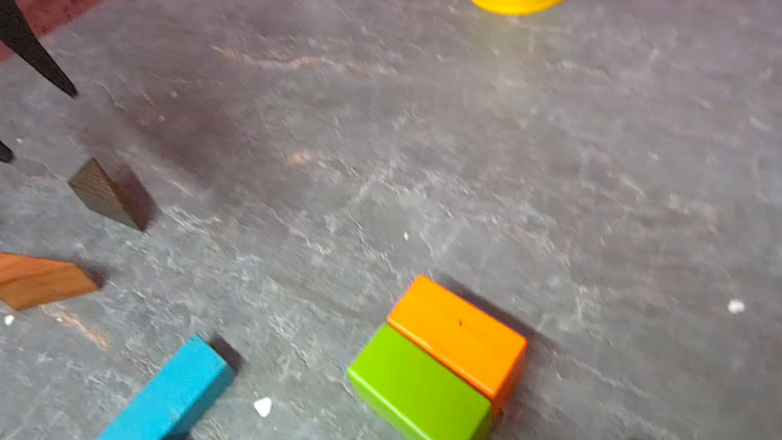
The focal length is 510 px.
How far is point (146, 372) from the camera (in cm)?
28.9
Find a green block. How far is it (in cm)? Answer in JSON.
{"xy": [439, 413], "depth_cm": 21.8}
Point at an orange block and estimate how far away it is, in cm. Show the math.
Pixel: (475, 346)
Opposite edges: (409, 289), (515, 382)
Size in pixels = √((515 - 409)² + (382 - 289)²) = 141 px
True size ≈ 6.2 cm
Distance from the camera = focal length × true size / size in pixels = 510 × 6.2 / 141 = 22.4 cm
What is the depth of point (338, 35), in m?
0.467
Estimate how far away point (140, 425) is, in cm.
25.5
